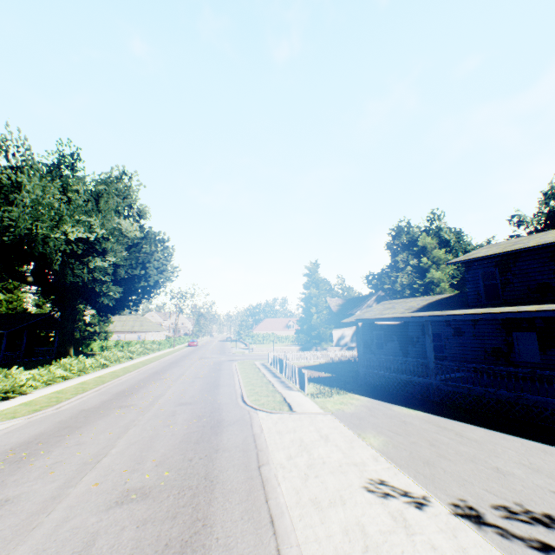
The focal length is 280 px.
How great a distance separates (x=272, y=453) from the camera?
8227 millimetres

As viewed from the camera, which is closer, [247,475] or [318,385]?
[247,475]

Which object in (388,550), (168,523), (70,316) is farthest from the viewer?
(70,316)

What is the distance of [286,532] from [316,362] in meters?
27.4

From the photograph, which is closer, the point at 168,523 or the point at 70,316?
the point at 168,523

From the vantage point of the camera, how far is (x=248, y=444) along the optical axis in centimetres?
888

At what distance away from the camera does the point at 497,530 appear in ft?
16.7

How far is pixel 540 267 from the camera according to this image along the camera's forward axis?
1508cm

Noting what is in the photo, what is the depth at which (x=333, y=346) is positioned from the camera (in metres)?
51.6

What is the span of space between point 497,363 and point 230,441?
16.2 m

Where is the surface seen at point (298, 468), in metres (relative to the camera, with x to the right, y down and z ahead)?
(0.55, 4.99, 7.24)

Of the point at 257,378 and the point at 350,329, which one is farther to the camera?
the point at 350,329

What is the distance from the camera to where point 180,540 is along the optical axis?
4820mm

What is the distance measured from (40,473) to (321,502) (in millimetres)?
7099

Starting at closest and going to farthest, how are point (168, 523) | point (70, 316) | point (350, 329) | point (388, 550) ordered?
point (388, 550)
point (168, 523)
point (70, 316)
point (350, 329)

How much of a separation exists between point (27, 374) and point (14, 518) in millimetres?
15463

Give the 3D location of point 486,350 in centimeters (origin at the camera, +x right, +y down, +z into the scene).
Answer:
(1271, 446, 1691)

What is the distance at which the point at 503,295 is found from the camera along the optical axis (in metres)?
16.4

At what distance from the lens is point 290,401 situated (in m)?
13.9

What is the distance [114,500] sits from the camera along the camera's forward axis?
5973mm

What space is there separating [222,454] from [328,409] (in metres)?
5.98

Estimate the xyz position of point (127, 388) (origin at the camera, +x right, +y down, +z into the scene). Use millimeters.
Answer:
(-9446, 6996, 17422)

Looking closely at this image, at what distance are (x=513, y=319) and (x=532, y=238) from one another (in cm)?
553
